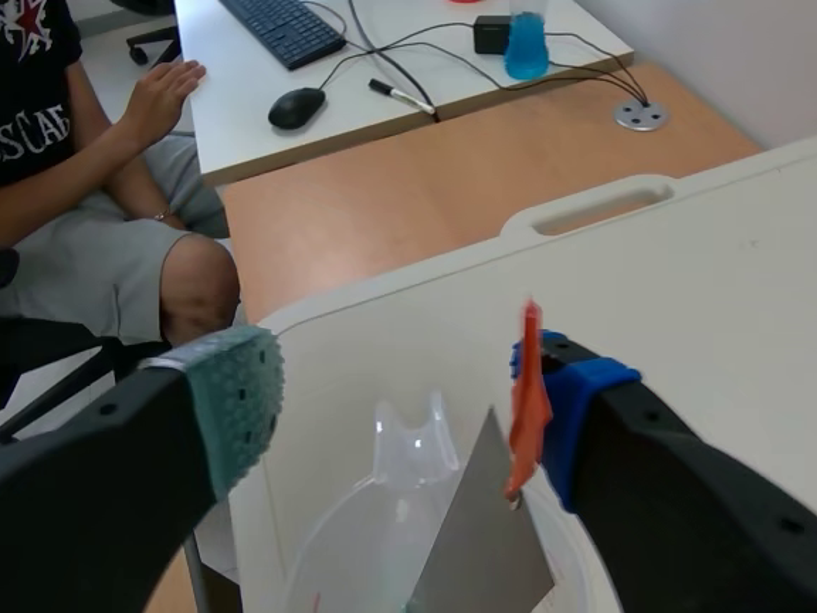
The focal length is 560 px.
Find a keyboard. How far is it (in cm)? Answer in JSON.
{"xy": [285, 27], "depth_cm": 95.5}
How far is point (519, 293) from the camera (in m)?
0.336
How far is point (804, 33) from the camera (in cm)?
61.6
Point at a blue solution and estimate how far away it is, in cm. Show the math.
Pixel: (528, 53)
Edges: (508, 46), (545, 46)
Apparent size = 545 - 508 = 37 px
Actual size: about 5.4 cm
Distance = focal length * actual size / apparent size = 560 * 5.4 / 37 = 81.7 cm
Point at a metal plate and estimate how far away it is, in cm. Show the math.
Pixel: (637, 117)
Edges: (614, 112), (669, 119)
Apparent size = sqrt((669 - 614)^2 + (119 - 112)^2) = 55 px
Actual size: about 7.6 cm
Distance = focal length * actual size / apparent size = 560 * 7.6 / 55 = 77.4 cm
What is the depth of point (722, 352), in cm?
30.5
